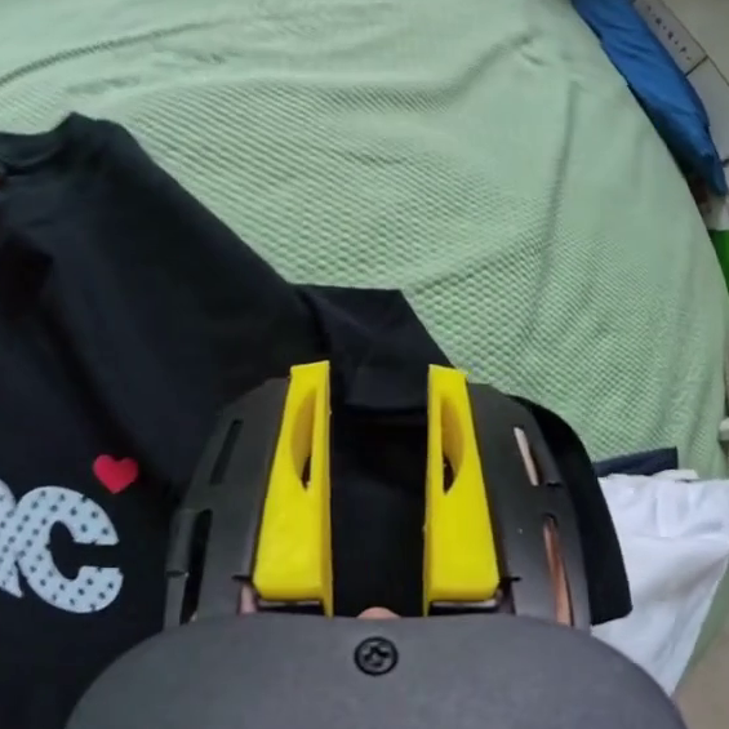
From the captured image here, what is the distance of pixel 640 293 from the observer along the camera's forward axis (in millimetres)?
272

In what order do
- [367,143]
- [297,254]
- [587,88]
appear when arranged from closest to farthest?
[297,254]
[367,143]
[587,88]

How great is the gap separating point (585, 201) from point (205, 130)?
0.31m

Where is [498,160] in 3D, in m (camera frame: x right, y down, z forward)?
(0.104, -0.164, 0.249)

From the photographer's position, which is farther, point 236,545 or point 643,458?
point 643,458

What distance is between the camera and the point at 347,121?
0.22m

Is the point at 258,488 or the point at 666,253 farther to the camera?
the point at 666,253

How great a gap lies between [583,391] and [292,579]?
236 mm

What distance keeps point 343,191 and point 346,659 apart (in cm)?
21.9

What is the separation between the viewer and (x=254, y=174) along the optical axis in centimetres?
19.2

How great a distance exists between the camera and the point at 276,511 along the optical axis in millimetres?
72

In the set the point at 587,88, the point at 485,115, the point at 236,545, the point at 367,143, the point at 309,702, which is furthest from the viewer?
the point at 587,88

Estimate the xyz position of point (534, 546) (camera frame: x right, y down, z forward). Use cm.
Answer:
(3.4, 3.7, 6.2)

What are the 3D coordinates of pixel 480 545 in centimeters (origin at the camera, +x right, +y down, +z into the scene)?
(2.3, 3.6, 6.4)

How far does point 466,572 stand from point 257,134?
0.25 m

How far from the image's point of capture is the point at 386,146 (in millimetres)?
221

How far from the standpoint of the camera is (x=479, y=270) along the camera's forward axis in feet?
0.70

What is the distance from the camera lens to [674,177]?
0.37 metres

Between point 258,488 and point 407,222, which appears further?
point 407,222

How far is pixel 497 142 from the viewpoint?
0.841ft

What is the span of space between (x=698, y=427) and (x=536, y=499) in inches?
13.46

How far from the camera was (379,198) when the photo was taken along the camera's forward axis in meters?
0.21

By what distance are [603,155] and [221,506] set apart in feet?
1.51
